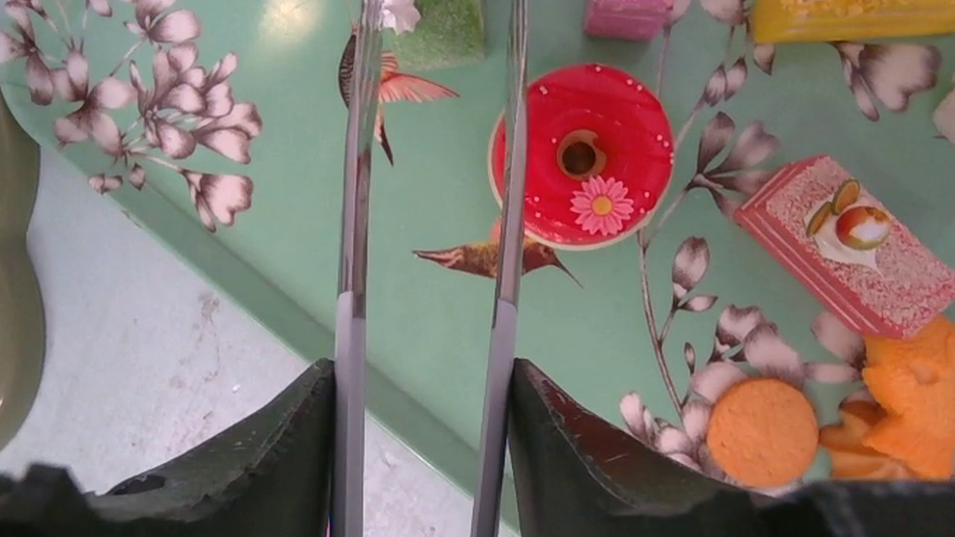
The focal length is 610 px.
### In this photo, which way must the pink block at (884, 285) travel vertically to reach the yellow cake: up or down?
Up

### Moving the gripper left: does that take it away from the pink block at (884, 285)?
Yes

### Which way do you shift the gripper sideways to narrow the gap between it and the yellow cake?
Right

